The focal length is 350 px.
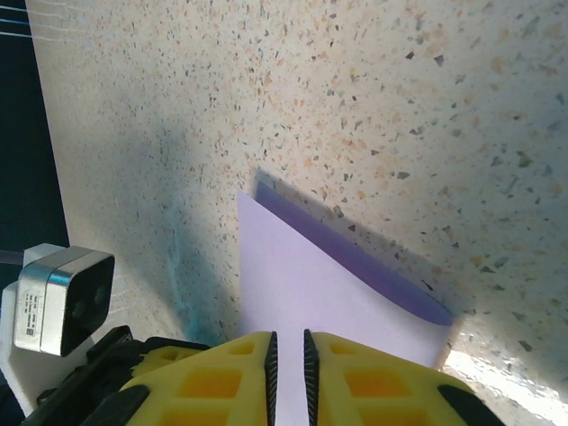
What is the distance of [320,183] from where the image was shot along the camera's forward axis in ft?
0.420

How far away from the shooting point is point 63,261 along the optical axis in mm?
169

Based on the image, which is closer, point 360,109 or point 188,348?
point 360,109

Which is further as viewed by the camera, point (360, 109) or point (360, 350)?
point (360, 109)

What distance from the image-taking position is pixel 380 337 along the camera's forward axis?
11.9 cm

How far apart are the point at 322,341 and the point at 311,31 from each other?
0.323ft

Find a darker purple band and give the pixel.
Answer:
(356, 259)

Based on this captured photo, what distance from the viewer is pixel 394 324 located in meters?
0.113

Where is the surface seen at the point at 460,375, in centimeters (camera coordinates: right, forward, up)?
(5.1, 9.9, -4.6)

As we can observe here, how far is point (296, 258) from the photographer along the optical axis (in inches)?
5.73

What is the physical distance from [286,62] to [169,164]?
0.125m

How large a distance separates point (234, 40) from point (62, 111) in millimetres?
419

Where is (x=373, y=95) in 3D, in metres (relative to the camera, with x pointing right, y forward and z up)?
(0.027, 0.105, 0.035)

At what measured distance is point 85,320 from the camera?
0.175 meters

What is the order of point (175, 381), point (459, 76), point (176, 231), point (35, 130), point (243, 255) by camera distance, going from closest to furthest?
point (175, 381), point (459, 76), point (243, 255), point (176, 231), point (35, 130)

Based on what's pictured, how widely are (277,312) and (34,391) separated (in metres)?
0.127

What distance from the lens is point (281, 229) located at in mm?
150

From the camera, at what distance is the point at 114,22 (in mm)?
258
